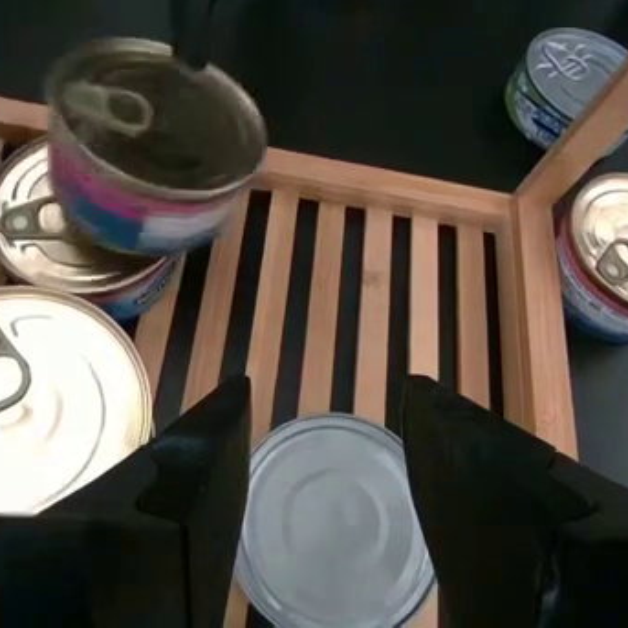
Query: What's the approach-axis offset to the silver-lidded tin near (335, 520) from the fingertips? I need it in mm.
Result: 86 millimeters
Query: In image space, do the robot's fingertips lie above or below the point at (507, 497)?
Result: above
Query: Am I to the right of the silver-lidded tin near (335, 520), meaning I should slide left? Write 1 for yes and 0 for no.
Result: 0
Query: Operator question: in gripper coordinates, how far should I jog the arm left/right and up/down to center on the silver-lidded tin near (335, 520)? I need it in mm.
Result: 13 millimeters to the right and 98 millimeters down
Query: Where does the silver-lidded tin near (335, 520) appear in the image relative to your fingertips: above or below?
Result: below
